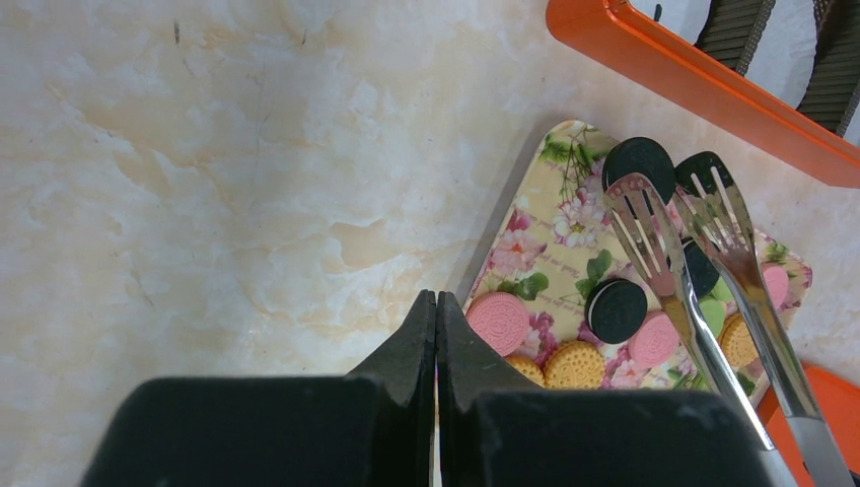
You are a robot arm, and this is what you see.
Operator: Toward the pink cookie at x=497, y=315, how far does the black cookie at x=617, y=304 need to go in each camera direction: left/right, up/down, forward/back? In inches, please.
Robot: left by 3 inches / down by 0 inches / back by 1 inch
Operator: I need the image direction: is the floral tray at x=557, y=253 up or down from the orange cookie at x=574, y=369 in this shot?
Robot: up
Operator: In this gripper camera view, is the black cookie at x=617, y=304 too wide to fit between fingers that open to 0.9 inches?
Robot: yes
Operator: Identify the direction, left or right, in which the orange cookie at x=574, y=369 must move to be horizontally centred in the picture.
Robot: left
